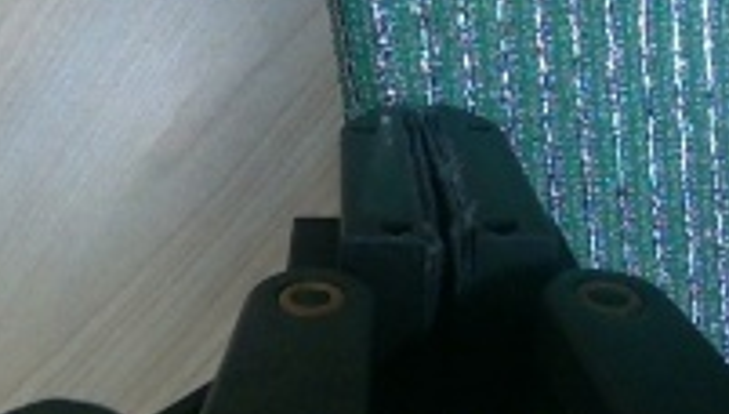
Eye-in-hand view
Assess if the surface at (92, 394) is at a larger distance from the camera than the surface at (618, 219). Write 1 for yes and 0 for no.

1

The surface at (495, 38) vs the surface at (161, 266): is the first one nearer the camera? Write 1 for yes and 0 for no.

1

Is the surface at (632, 34) in excess of 0.05 m from the lens? Write 1 for yes and 0 for no.

1

